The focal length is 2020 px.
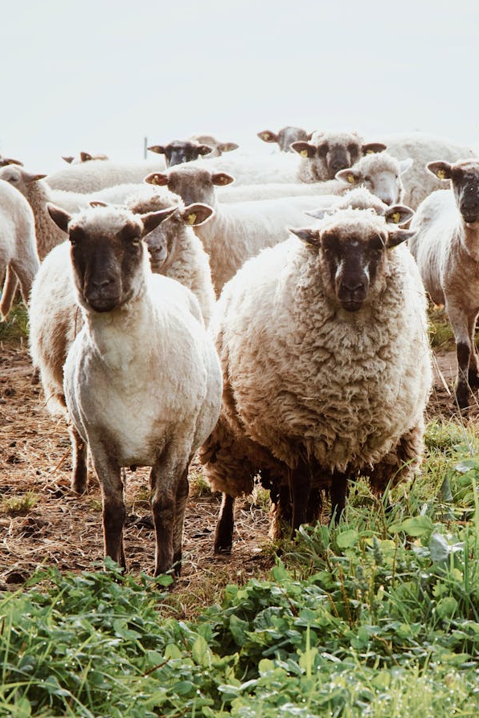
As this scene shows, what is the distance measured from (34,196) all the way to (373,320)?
40.8ft

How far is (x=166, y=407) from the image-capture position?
9.10 m

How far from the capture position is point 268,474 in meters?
11.2

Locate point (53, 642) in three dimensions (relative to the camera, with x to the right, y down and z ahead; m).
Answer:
(-0.54, 0.82, 5.84)

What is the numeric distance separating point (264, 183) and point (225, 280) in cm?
714

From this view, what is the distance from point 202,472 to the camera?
13.5m

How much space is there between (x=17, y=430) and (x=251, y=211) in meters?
4.03

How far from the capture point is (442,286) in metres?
17.0

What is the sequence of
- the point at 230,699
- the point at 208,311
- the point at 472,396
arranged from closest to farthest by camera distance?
the point at 230,699, the point at 208,311, the point at 472,396

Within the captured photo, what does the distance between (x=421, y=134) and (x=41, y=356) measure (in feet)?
45.3

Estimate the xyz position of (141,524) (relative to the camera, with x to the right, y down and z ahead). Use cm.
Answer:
(-57, 96, 1177)

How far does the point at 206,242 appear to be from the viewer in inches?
702

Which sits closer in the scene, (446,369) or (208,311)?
(208,311)

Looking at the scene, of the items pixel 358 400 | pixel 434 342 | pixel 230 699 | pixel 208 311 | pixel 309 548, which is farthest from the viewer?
pixel 434 342

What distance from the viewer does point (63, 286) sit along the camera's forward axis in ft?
41.4

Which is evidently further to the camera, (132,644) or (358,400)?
(358,400)

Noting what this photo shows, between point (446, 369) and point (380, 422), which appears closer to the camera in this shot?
point (380, 422)

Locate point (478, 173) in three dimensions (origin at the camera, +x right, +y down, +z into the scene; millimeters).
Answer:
(1935, -1506, 16338)

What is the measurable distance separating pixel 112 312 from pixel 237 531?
340 cm

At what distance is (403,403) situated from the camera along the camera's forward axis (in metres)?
10.3

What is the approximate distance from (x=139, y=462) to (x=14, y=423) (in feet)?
22.9

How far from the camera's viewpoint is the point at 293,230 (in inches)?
411

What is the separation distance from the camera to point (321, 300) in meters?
10.2
